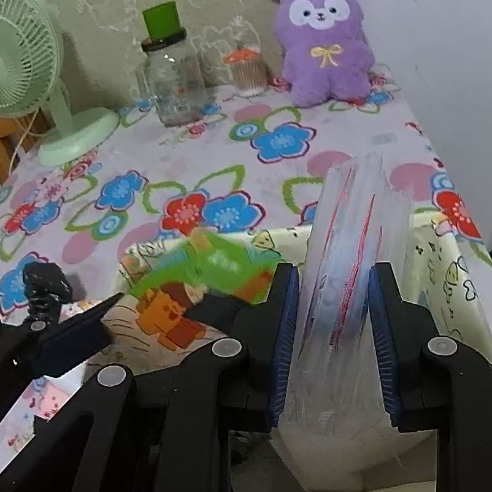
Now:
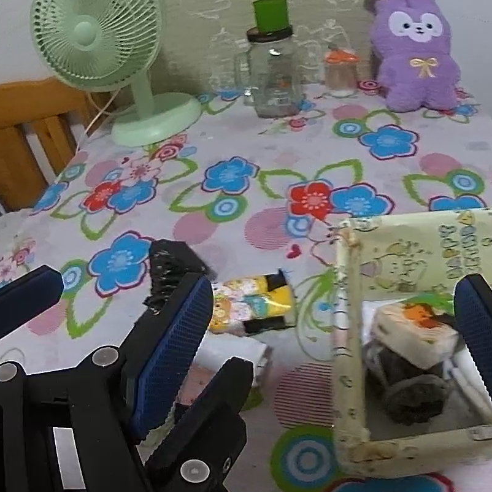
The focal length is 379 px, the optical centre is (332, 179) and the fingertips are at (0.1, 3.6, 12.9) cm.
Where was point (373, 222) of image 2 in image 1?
[160, 248]
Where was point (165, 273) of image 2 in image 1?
[33, 294]
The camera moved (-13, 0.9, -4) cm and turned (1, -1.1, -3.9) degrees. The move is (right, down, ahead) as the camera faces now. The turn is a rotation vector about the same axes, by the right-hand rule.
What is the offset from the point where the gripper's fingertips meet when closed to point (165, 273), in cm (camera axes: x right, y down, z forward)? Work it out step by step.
In image 1: (33, 294)
Lens distortion: too large to triangulate
Depth ≈ 29.6 cm
Right of the camera ≈ -14.4 cm
Down from the camera ≈ 8.1 cm
From the fingertips = (right, down, depth) − fingertips = (-14.4, 8.1, 29.6) − (0.1, 3.6, 12.9) = (-14.5, 4.5, 16.7) cm
Between the fingers? no
